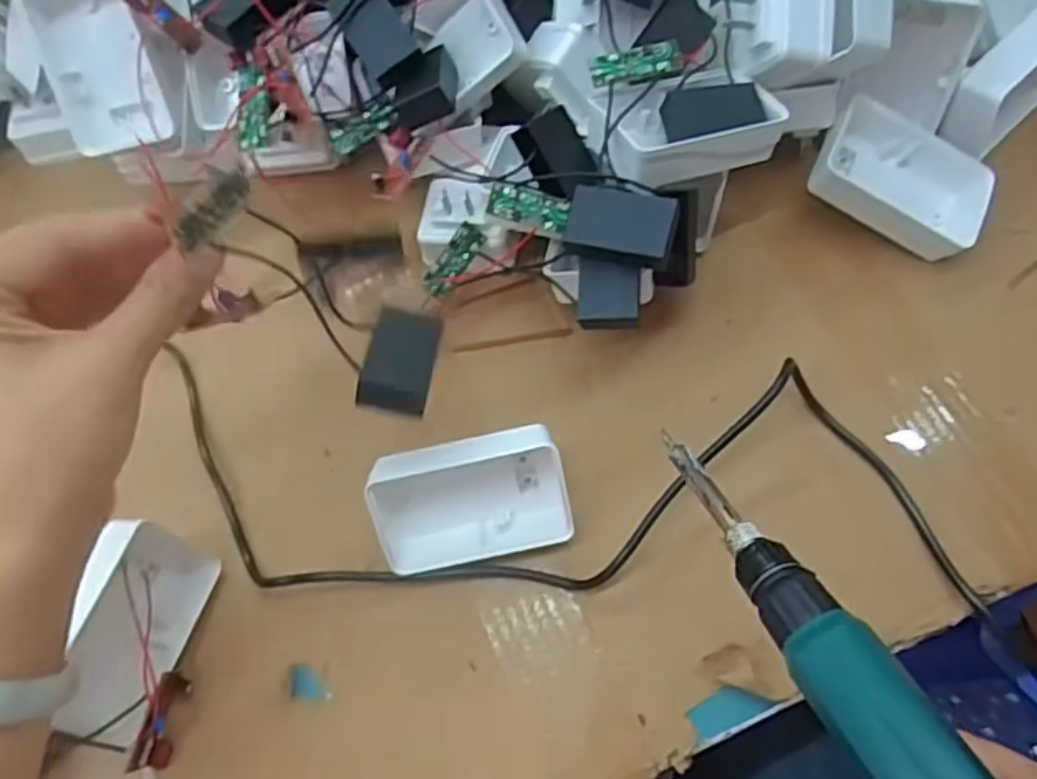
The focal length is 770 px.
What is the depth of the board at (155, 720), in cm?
35.1
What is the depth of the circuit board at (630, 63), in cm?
38.0
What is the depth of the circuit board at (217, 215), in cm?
27.1
